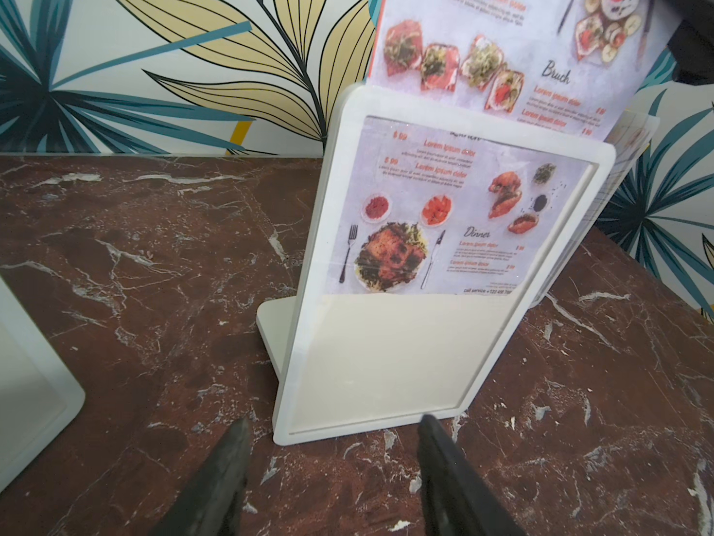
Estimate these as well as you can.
**move needed by the fingertips to reach the Restaurant menu near 455,202, gripper frame
Answer in inches. Positive means left and down and forward.**
-2.5, -1.1, +3.8

